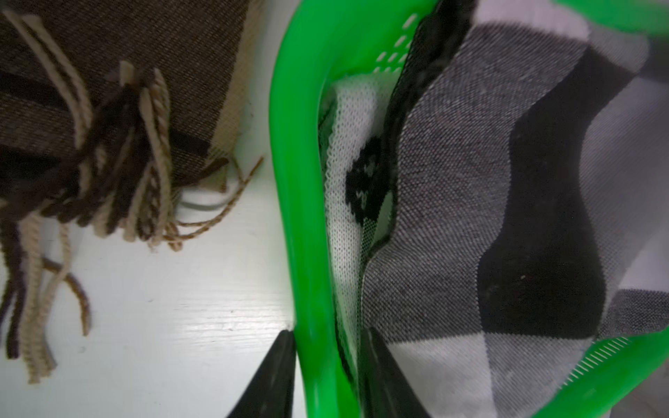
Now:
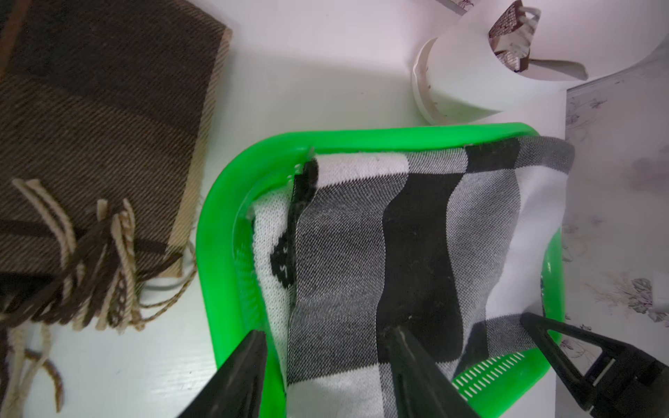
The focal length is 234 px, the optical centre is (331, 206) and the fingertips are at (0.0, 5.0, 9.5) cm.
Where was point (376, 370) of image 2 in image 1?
[480, 341]
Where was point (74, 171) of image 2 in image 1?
[88, 17]
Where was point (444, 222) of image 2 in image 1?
[578, 154]
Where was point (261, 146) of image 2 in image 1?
out of view
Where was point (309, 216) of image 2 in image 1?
[427, 107]
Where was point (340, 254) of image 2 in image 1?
[456, 175]
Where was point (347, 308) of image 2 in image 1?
[443, 255]
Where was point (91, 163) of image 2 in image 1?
[112, 11]
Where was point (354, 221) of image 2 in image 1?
[477, 131]
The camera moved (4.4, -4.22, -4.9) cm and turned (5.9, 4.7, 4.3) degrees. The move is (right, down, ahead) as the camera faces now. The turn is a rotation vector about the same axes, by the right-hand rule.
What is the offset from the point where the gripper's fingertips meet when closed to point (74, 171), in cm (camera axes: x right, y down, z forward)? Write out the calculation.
Same point in image 1: (88, 17)
Lens distortion: small
Corrected for the turn = (88, 17) rotated by (-5.9, -4.7, -4.3) degrees = (52, 58)
Disparity in y = 58 − 171 = -113 px
Pixels from centre = 58 − 206 = -148 px
Depth = (focal length × move down − pixels from centre × move ahead) ÷ disparity = (234 × (-4.22) − (-148) × (-4.9)) ÷ (-113) = (-987.48 − 725.2) ÷ (-113) = -1712.68 ÷ (-113) = 15.2 cm
Right of the camera ≈ -16.8 cm
Down from the camera ≈ -2.1 cm
Offset = (right, down, depth) − fingertips = (-16.8, -2.1, 15.2) − (0.0, 5.0, 9.5) = (-16.8, -7.1, 5.7) cm
Between the fingers? no
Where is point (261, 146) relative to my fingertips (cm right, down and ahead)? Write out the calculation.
Same point in image 1: out of view, so can't triangulate
Estimated depth ≈ 14.9 cm
Right of the camera ≈ -4.4 cm
Down from the camera ≈ -3.6 cm
Offset = (right, down, depth) − fingertips = (-4.4, -3.6, 14.9) − (0.0, 5.0, 9.5) = (-4.4, -8.6, 5.4) cm
Between the fingers? no
